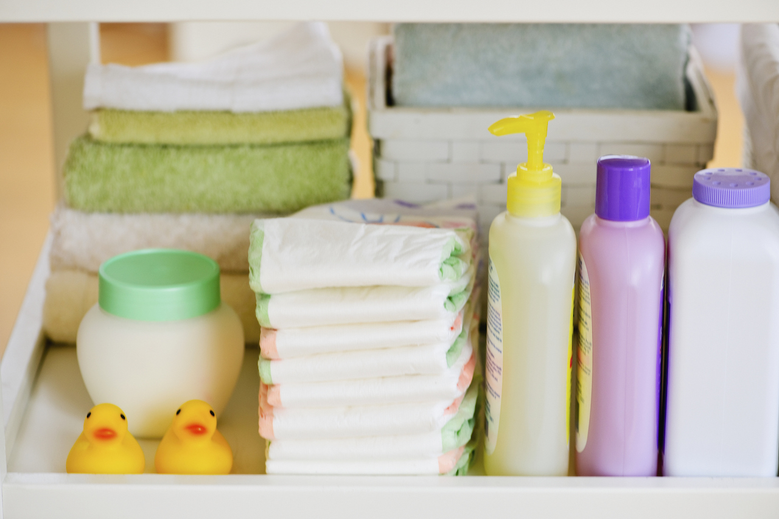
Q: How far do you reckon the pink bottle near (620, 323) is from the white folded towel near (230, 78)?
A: It's about 35.3cm.
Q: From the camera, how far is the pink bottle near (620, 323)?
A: It's 78.0cm away.
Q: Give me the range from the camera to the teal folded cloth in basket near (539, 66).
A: 94.7cm from the camera.
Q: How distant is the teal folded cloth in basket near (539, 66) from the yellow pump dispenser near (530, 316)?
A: Somewhere around 23.9cm.
